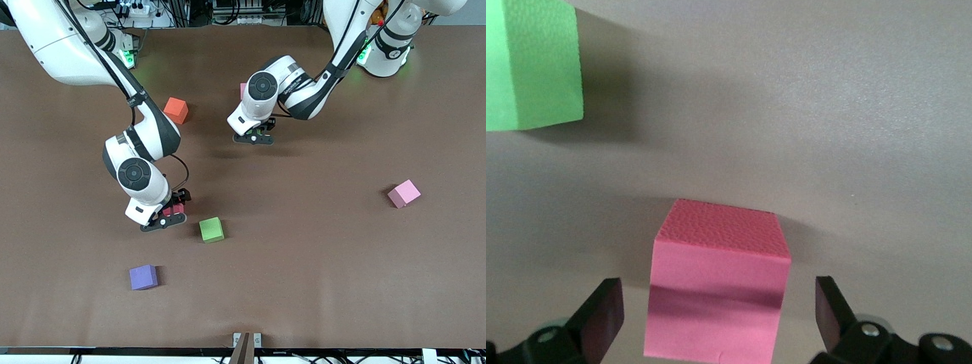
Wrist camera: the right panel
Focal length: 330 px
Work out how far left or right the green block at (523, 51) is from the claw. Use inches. 3.0 inches to the left.
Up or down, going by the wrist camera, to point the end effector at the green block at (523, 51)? Up.
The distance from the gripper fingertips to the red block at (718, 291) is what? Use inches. 0.7 inches.
